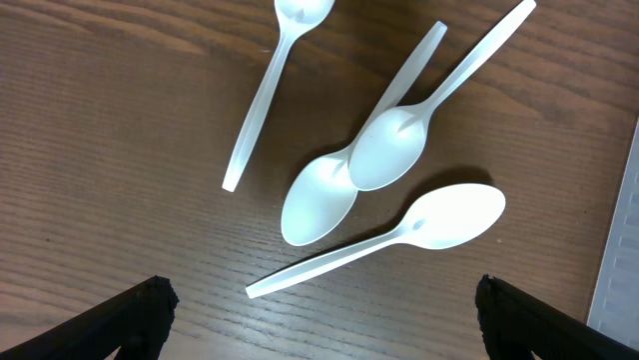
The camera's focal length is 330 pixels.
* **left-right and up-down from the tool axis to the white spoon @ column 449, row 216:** 7.8 cm to the right / 3.4 cm down
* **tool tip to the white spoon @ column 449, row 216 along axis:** 9.6 cm
